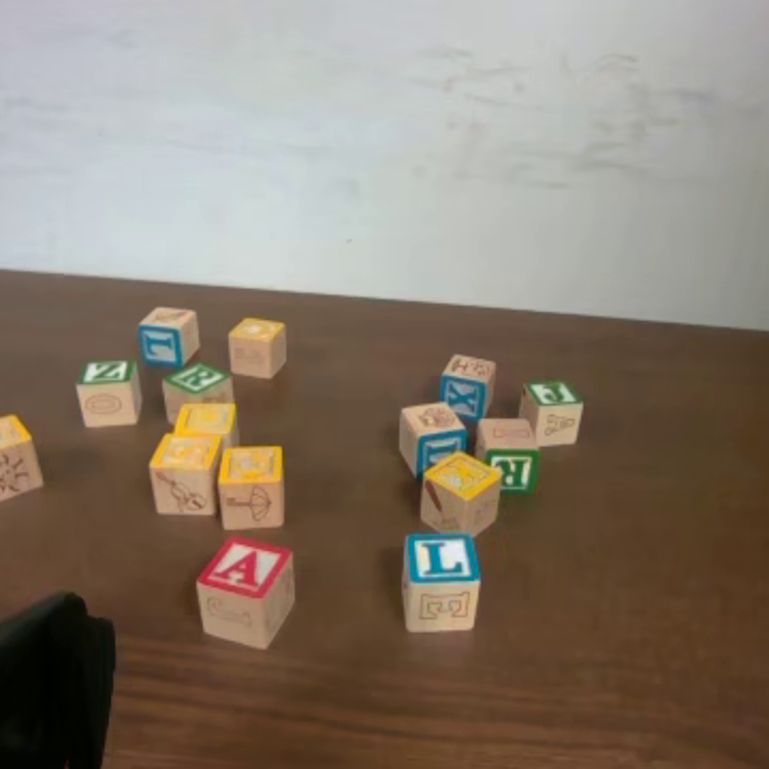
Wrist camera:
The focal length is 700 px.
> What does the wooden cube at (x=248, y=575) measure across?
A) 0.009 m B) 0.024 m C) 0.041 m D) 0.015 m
C
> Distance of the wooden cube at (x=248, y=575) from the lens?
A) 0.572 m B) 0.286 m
B
